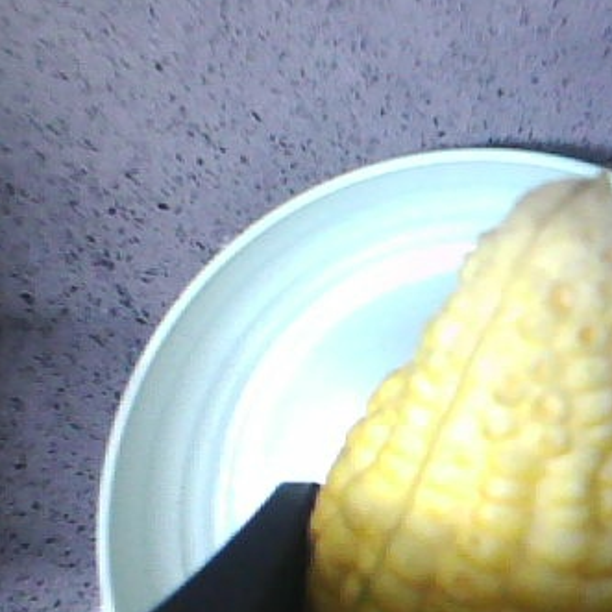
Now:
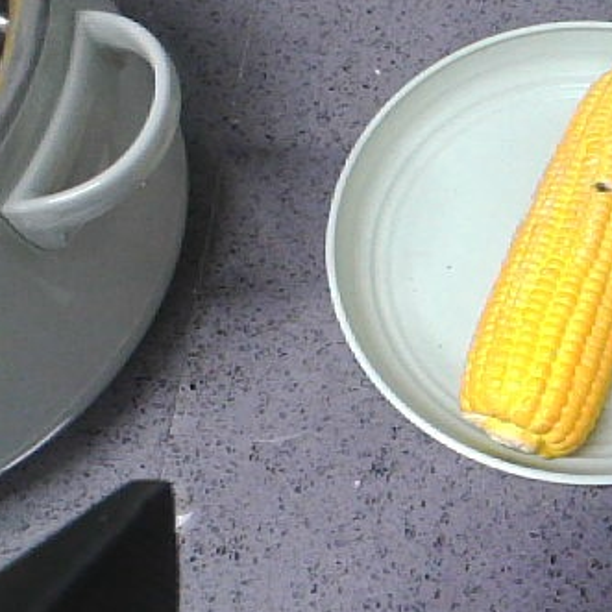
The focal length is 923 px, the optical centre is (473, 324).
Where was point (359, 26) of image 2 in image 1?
[146, 95]
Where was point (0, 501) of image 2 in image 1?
out of view
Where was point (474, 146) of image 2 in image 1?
[320, 341]
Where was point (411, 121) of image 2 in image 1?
[217, 320]
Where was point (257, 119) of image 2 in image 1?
[7, 267]
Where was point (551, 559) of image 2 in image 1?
out of view
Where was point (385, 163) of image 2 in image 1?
[183, 392]
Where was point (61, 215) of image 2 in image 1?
out of view
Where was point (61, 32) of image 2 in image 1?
out of view
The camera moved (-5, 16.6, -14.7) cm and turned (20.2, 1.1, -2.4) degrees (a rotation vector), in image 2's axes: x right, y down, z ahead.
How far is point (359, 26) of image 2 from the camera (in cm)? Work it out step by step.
In image 1: (146, 95)
Lens distortion: small
Corrected for the turn = (146, 95) rotated by (-20.2, -1.1, 2.4) degrees = (138, 411)
Disparity in y = 411 - 26 = 385 px
Pixels from centre = 411 - 324 = 87 px
Depth = (focal length · move down - pixels from centre · move ahead) / disparity = (923 · 16.6 - 87 · (-14.7)) / 385 = (15321.8 - (-1278.9)) / 385 = 16600.7 / 385 = 43.1 cm
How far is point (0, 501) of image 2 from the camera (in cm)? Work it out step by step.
In image 1: out of view, so can't triangulate
Depth by eye ≈ 35.0 cm
